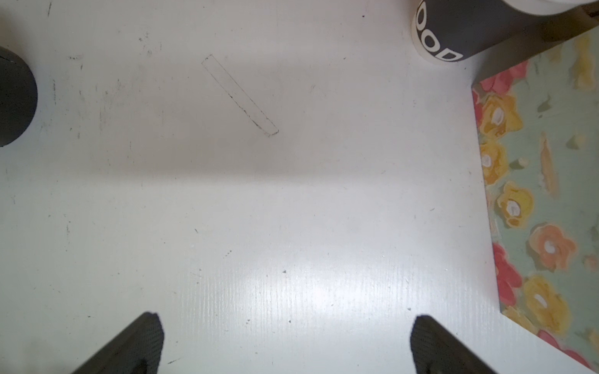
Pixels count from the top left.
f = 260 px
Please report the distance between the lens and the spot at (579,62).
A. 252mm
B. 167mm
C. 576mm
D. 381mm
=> B. 167mm
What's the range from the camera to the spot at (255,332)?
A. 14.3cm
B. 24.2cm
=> B. 24.2cm
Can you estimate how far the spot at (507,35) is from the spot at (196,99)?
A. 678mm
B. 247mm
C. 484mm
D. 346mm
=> B. 247mm
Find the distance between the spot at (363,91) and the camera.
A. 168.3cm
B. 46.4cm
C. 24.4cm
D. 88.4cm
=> C. 24.4cm
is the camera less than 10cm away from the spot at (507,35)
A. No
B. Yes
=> A. No
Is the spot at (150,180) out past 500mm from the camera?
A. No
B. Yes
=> A. No
